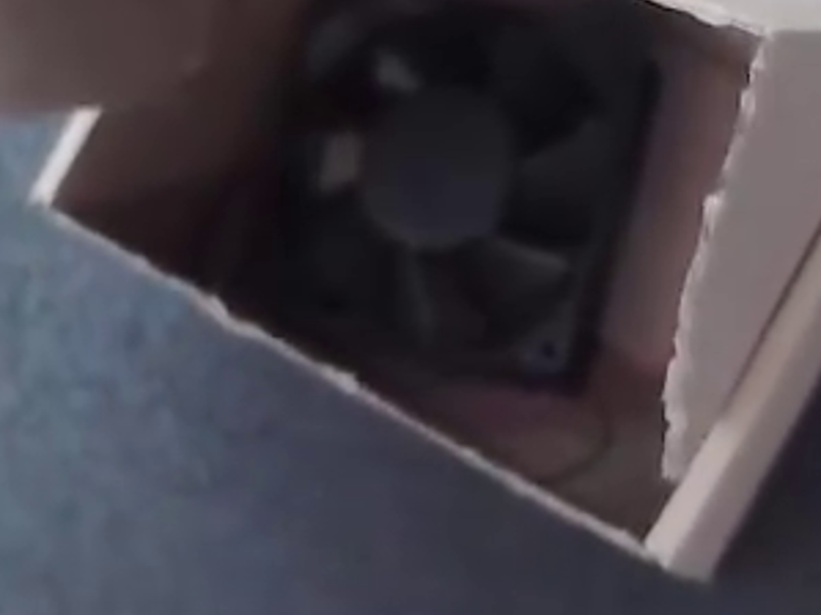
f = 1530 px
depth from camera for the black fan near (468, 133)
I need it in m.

0.38 meters

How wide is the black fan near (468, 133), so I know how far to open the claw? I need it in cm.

9 centimeters

